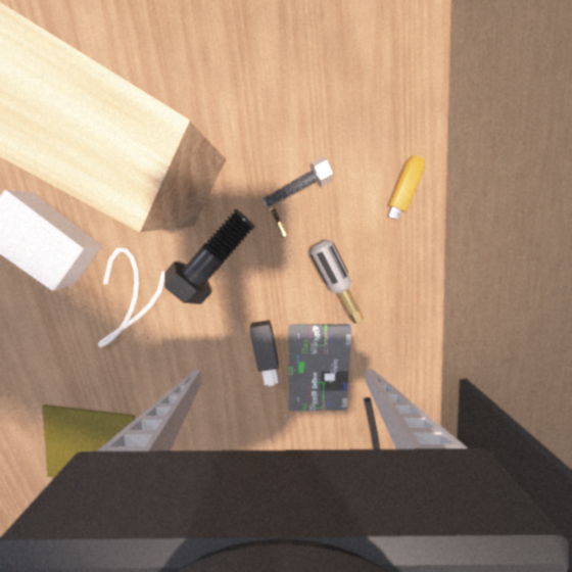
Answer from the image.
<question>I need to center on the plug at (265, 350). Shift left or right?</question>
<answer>left</answer>
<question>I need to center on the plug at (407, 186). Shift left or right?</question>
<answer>right</answer>
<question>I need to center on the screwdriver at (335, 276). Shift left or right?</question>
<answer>right</answer>
